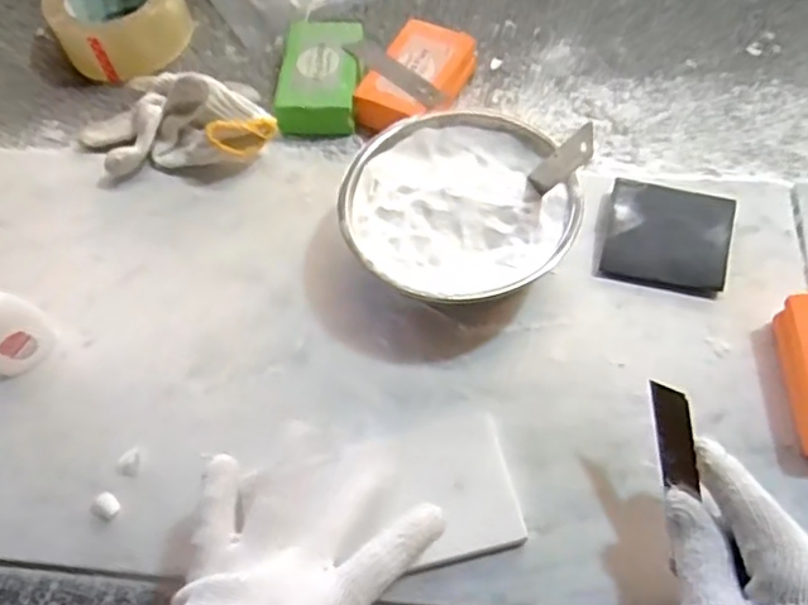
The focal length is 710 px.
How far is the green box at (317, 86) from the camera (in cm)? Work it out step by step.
Edges: (320, 21), (319, 137)
Real size ≈ 9.1 cm
Apparent size = sqrt((320 - 319)^2 + (137 - 21)^2) = 116 px
Depth = focal length * real size / apparent size = 710 * 9.1 / 116 = 55.7 cm
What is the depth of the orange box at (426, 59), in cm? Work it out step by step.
Edges: (457, 30), (373, 132)
Real size ≈ 10.2 cm
Apparent size = sqrt((457 - 373)^2 + (132 - 30)^2) = 132 px
Depth = focal length * real size / apparent size = 710 * 10.2 / 132 = 54.9 cm
